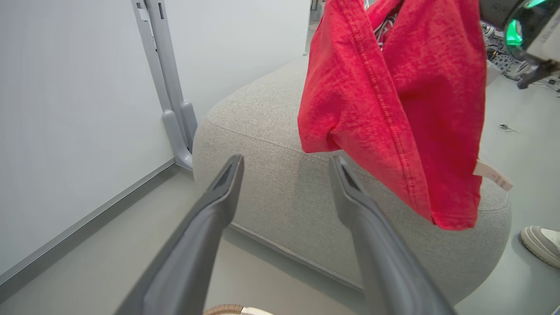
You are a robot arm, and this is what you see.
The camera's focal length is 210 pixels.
| depth margin the surface at [90, 292] over the surface at [304, 217] | 86 mm |
| depth to the surface at [344, 64] | 182 mm |
| which farther the surface at [78, 171] vs the surface at [332, 40] | the surface at [78, 171] |
| distance between the surface at [304, 217] and the surface at [333, 41] | 263 mm |
| the surface at [333, 41] camera depth | 184 mm |
| depth at the surface at [272, 93] | 452 mm |
| 3D dist the surface at [90, 292] to the surface at [272, 93] | 602 mm |
| the surface at [344, 64] / the surface at [78, 171] distance | 608 mm |
